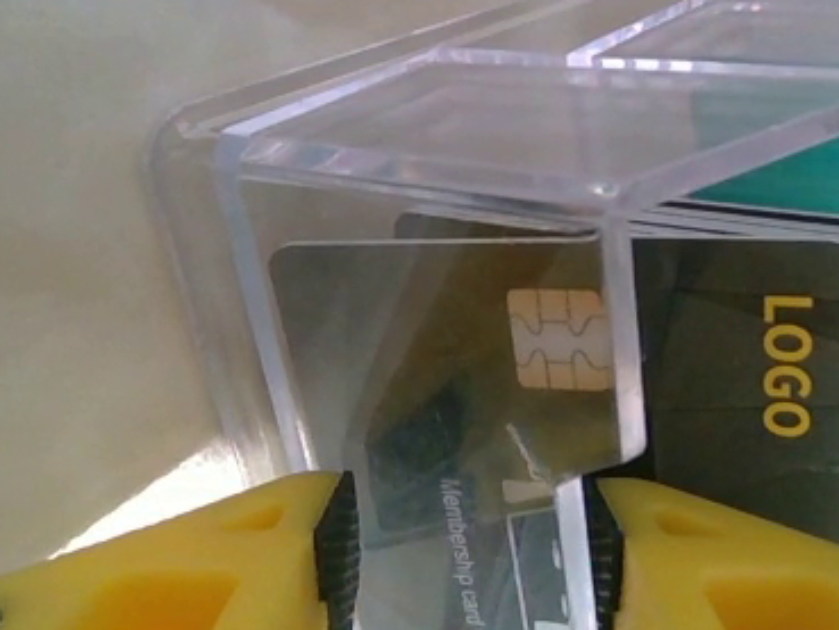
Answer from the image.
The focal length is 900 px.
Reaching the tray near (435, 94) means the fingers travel 0.4 cm left, 3.7 cm up and 2.7 cm forward.
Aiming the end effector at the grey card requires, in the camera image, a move up.
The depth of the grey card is 8.0 cm.
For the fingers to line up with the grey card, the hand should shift 2.5 cm right.
